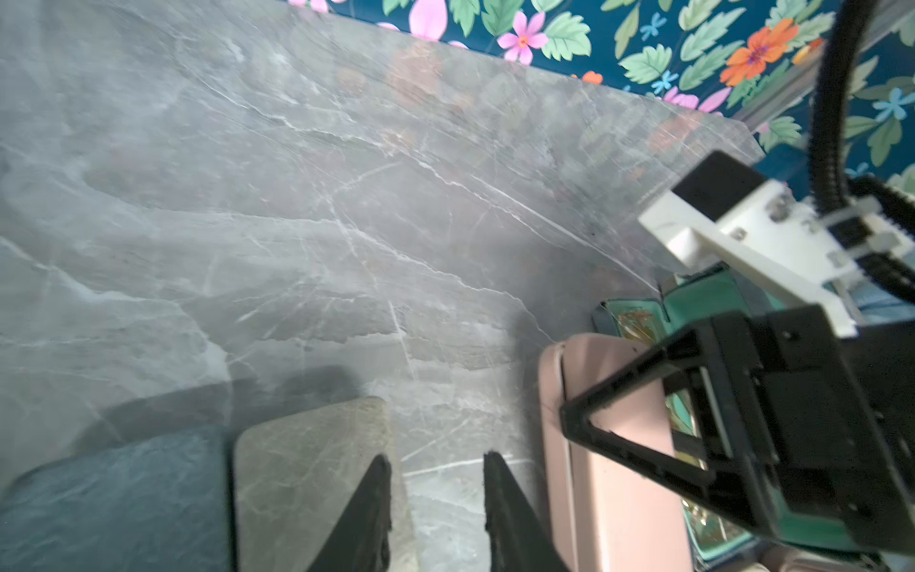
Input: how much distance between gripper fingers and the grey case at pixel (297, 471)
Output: 3.0 in
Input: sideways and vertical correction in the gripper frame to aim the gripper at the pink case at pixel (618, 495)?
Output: 3.3 in right and 2.7 in down
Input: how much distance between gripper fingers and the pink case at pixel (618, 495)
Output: 4.5 in
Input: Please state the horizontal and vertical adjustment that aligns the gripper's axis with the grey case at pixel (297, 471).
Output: 2.4 in left and 1.4 in down
